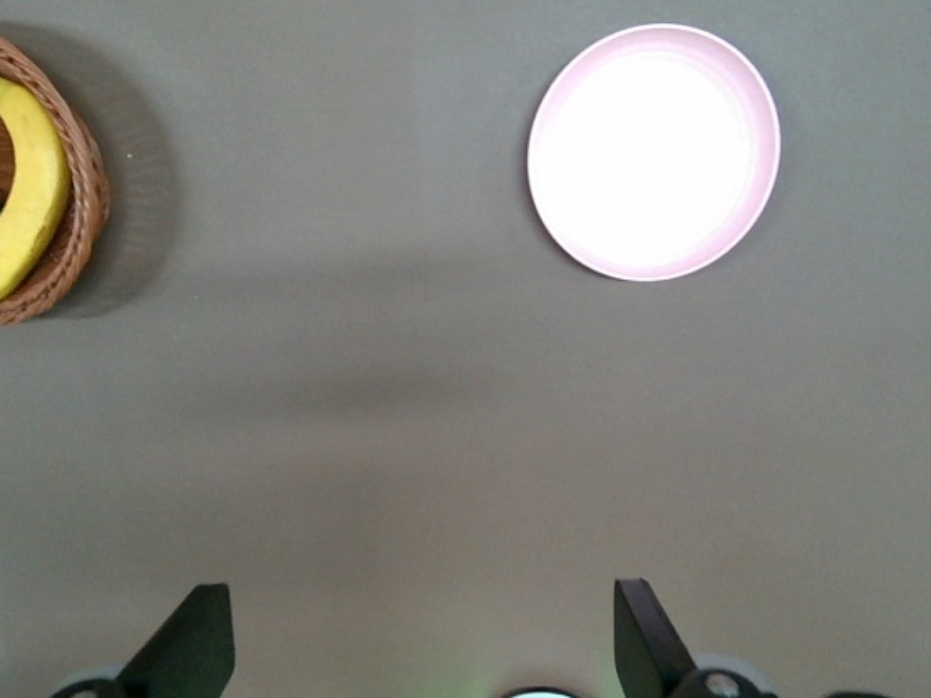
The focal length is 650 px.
Where would the banana be in the camera's coordinate system (x right, y up, z forward)? Give x, y, z in cm.
Answer: -36.6, 9.9, 52.7
